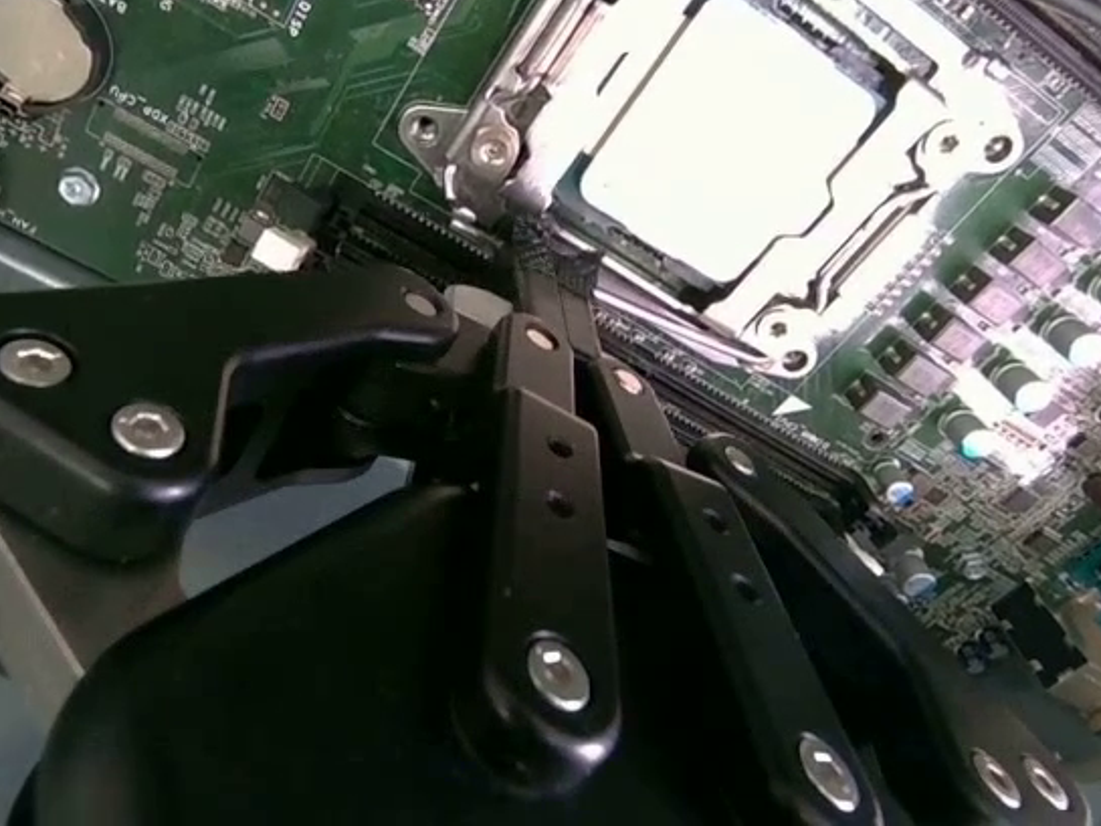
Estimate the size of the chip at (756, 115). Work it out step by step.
Real size ≈ 4.3 cm
Opposite edges: (658, 249), (809, 44)
Size in the image = √((809 - 658)² + (249 - 44)²) = 255 px
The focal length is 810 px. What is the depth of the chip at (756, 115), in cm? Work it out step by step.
Distance from the camera = focal length × real size / size in the image = 810 × 4.3 / 255 = 13.7 cm
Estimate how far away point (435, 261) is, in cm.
16.1
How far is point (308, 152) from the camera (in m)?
0.154
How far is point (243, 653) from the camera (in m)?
0.061
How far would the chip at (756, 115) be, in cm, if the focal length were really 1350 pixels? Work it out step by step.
Distance from the camera = focal length × real size / size in the image = 1350 × 4.3 / 255 = 22.8 cm
